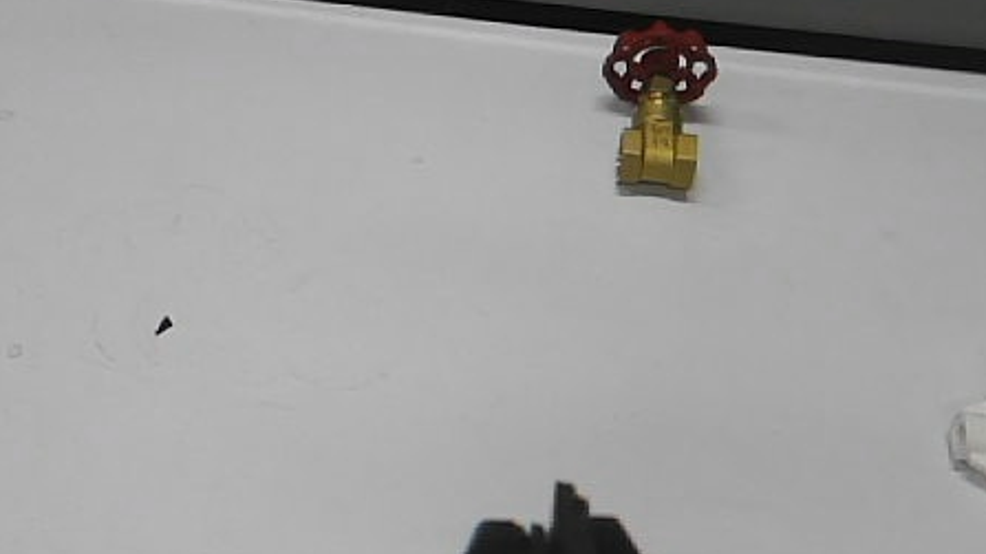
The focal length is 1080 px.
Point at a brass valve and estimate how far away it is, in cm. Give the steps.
Pixel: (658, 69)
Edges: (636, 182), (669, 26)
Size in the image = sqrt((669 - 636)^2 + (182 - 26)^2) = 159 px
Real size: about 7.3 cm
Depth = focal length * real size / size in the image = 1080 * 7.3 / 159 = 49.6 cm
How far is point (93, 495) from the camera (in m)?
0.36
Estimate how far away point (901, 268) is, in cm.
46.7
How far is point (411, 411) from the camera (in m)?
0.39
